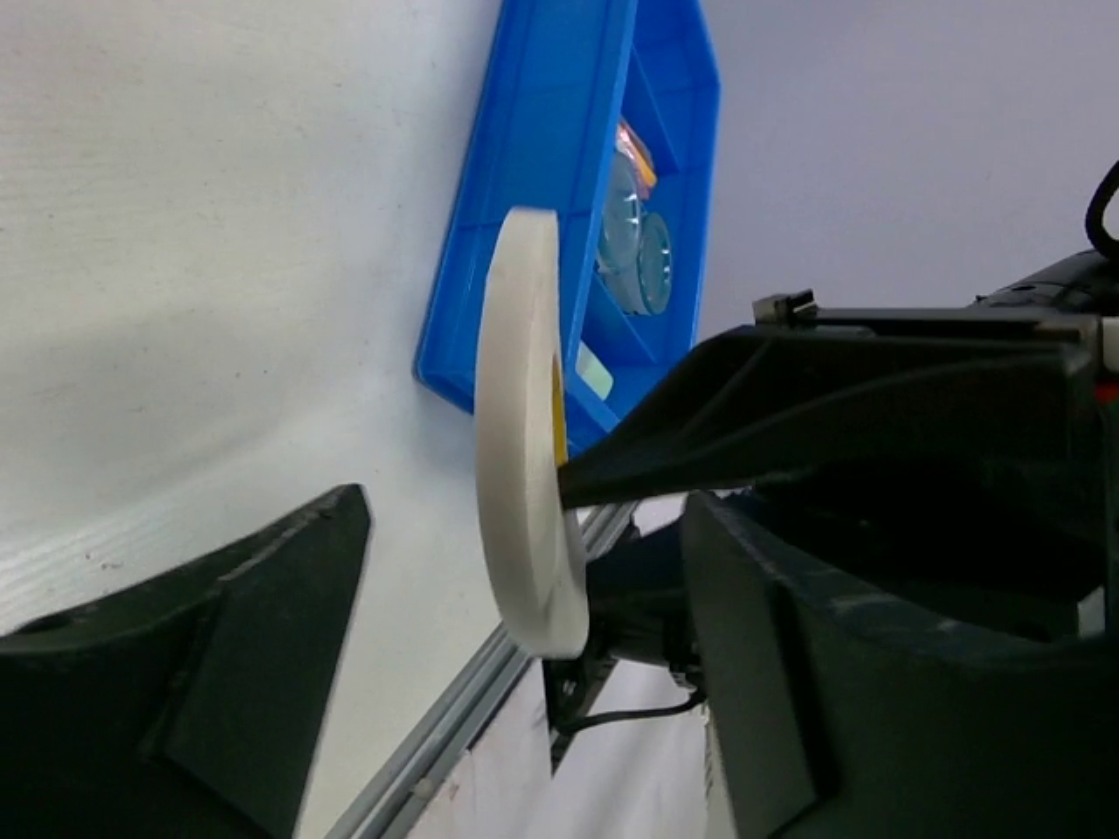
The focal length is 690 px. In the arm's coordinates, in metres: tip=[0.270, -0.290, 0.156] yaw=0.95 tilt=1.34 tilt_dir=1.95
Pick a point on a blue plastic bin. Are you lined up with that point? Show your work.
Blue plastic bin: at (577, 65)
Spot straight below the gripper: (521, 503)
Error right in the image ≈ 0.183 m
Error up in the image ≈ 0.222 m
Image right, in the arm's axes = (cos(yaw), sin(yaw)) = (cos(0.95), sin(0.95)) = (0.582, 0.813)
Image up, in the arm's axes = (-sin(yaw), cos(yaw)) = (-0.813, 0.582)
Move = error right × image right + error up × image up = 0.183 × (0.582, 0.813) + 0.222 × (-0.813, 0.582) = (-0.074, 0.278) m
Goal = tip + move = (0.270, -0.290) + (-0.074, 0.278) = (0.196, -0.012) m
Length of the move = √((-0.074)² + 0.278²) = 0.288 m
Lined up (within 0.02 m)? 0.288 ≥ 0.02, so no
